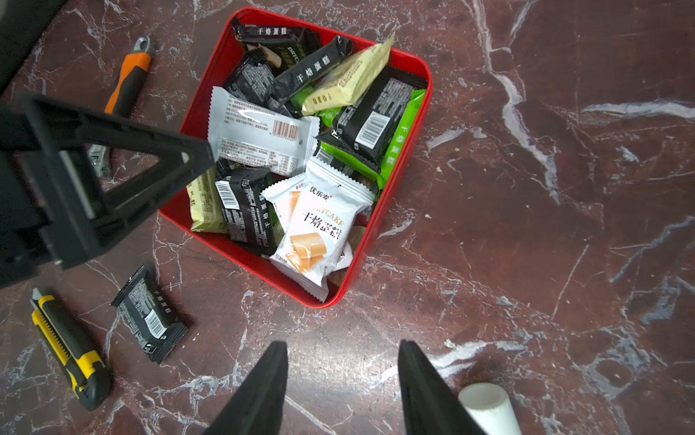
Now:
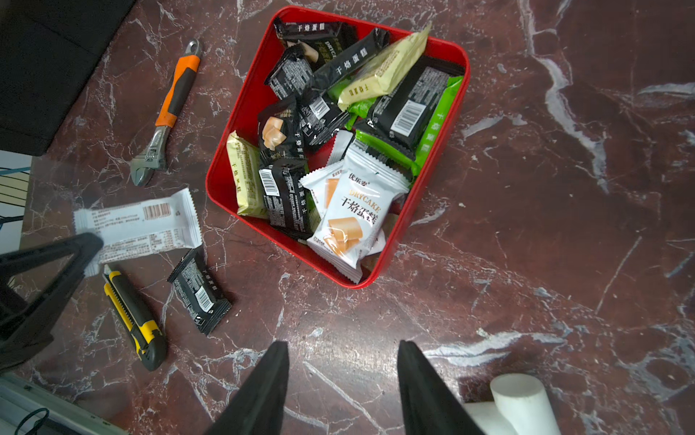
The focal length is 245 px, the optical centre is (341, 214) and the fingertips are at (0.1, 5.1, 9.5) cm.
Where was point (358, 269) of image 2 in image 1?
[323, 286]
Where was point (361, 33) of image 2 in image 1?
[324, 40]
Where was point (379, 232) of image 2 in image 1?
[345, 247]
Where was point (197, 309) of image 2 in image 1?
[147, 336]
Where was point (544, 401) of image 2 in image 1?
[509, 408]
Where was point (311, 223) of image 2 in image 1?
[275, 237]
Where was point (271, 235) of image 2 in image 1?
[230, 253]
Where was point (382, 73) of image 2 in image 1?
[344, 83]
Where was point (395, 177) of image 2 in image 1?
[359, 190]
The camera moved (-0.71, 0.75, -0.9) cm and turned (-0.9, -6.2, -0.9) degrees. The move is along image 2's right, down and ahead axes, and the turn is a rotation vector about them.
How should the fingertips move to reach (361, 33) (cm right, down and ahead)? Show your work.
In image 1: (324, 40)
Lens distortion: small
Without the rotation = (324, 40) rotated by (0.9, 6.2, 0.9) degrees = (353, 34)
Disparity in x = 353 - 361 = -8 px, too small to triangulate
Depth by eye ~ 21.2 cm
Right of the camera ~ 1.8 cm
Down from the camera ~ -14.6 cm
Offset = (right, down, depth) - fingertips = (1.8, -14.6, 21.2) - (0.1, 5.1, 9.5) = (1.7, -19.7, 11.7) cm
Would closing now pinch that exact spot? no
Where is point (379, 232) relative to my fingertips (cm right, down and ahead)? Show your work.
In image 1: (345, 247)
Lens distortion: small, but non-square pixels can throw off triangulation
Depth by eye ~ 19.7 cm
Right of the camera = (x - centre x) * depth / focal length = (379 - 341) * 19.7 / 245 = 3.1 cm
Down from the camera = (y - centre y) * depth / focal length = (232 - 214) * 19.7 / 245 = 1.4 cm
Offset = (right, down, depth) - fingertips = (3.1, 1.4, 19.7) - (0.1, 5.1, 9.5) = (3.0, -3.7, 10.2) cm
Would closing now pinch that exact spot? no
